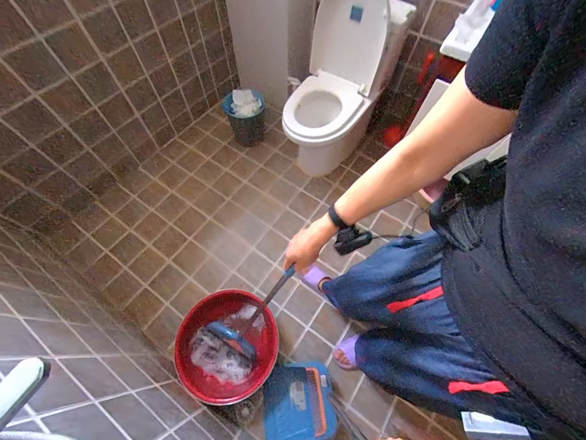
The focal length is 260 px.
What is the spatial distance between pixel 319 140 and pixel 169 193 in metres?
0.840

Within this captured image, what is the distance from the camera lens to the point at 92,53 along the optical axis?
99.3cm

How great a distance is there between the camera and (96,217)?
1.326 meters

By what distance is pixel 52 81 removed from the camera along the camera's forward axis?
0.992 metres

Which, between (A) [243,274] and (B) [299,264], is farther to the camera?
(A) [243,274]

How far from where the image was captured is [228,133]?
1.611 metres

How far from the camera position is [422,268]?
18.13 inches

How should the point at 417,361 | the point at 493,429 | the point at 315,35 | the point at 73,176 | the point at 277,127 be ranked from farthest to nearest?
the point at 277,127, the point at 73,176, the point at 315,35, the point at 417,361, the point at 493,429

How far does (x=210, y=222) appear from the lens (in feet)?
4.371

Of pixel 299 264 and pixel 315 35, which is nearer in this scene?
pixel 299 264

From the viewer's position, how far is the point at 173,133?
4.925ft

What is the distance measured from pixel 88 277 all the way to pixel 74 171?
1.709 feet

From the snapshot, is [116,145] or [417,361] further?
[116,145]

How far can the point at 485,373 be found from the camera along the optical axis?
33.1 centimetres

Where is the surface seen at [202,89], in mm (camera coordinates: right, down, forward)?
(-548, -785, 1542)

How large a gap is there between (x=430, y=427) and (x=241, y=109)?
1.628m

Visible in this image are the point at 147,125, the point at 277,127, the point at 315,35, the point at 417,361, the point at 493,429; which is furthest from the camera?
the point at 277,127

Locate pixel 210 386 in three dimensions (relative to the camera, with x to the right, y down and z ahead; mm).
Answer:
(-311, 629, 967)

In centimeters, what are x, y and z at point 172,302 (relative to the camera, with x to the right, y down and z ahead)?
(-55.5, 37.9, 117.5)

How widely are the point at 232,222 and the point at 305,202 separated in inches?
15.91

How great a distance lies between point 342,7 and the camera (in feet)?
3.297

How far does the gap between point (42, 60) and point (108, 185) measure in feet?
1.972

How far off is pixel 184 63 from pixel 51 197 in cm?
92.5
